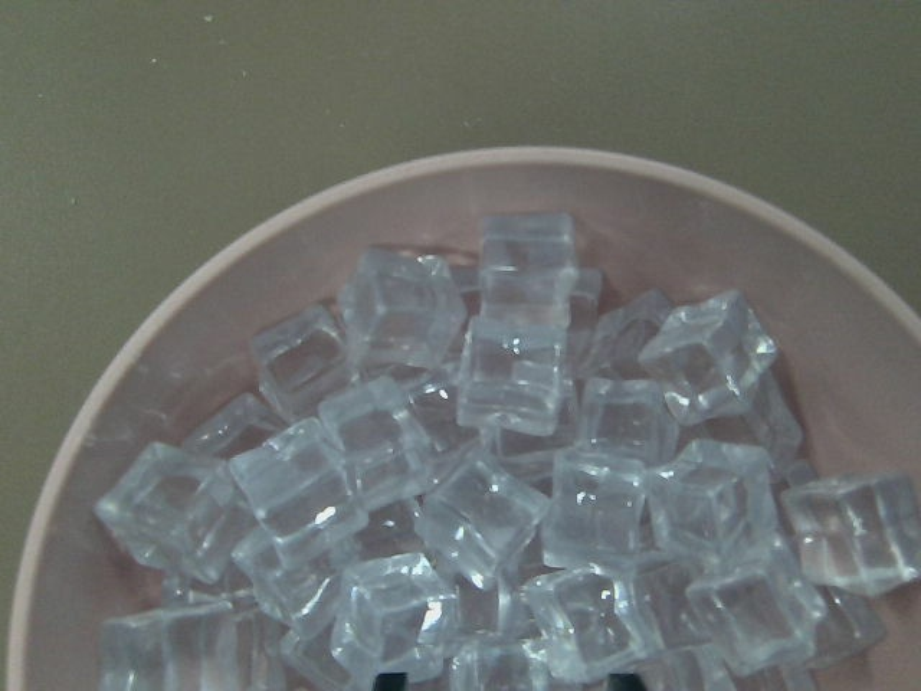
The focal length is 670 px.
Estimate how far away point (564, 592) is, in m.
0.165
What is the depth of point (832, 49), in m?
0.240
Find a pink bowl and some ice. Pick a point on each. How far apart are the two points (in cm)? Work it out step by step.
Pink bowl: at (218, 347), depth: about 15.8 cm
Ice: at (488, 504), depth: about 16.5 cm
Gap across the image: about 7.5 cm
Depth gap = 16.5 - 15.8 = 0.7 cm
Straight-line distance = sqrt(gap across the image^2 + depth gap^2) = sqrt(7.5^2 + 0.7^2) = 7.5 cm
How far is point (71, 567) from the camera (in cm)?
14.7
